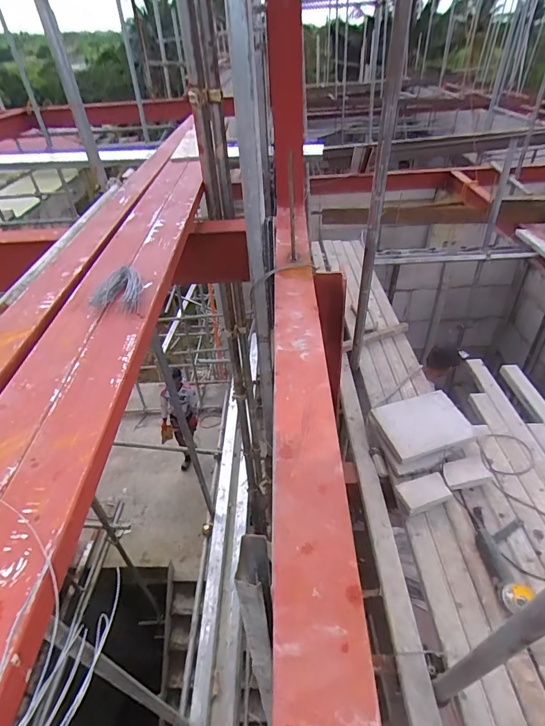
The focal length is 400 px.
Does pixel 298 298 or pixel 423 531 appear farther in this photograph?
pixel 423 531

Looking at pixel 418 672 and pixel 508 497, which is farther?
pixel 508 497

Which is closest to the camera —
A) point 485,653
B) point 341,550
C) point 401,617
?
point 341,550

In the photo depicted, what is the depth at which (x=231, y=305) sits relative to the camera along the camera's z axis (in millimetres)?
2060

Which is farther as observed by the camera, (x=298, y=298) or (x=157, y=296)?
(x=298, y=298)

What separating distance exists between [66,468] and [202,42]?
1519mm

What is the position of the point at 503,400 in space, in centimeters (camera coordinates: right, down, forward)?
(119.4, 19.2, 207.3)

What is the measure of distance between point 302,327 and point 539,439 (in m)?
1.475

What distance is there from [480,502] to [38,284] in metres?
1.627

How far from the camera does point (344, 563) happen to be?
497 mm

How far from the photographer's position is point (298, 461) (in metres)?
0.625

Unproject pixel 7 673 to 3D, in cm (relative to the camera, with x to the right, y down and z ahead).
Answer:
(-24.3, 28.6, 36.8)

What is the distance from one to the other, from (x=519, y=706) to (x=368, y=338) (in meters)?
1.711

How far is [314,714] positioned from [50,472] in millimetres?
421

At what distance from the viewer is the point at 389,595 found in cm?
131.1

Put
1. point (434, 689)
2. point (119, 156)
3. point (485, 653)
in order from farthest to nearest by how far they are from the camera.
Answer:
point (119, 156) → point (434, 689) → point (485, 653)

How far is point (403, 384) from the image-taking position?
80.80 inches

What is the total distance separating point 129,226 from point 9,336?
26.21 inches

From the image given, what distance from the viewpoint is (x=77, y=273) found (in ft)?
3.423

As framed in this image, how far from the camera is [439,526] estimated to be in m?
1.459

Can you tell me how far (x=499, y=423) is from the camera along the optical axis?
6.062 feet

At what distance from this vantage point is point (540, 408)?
6.464ft

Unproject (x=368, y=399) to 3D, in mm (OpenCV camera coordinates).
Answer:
(494, 186, 2070)
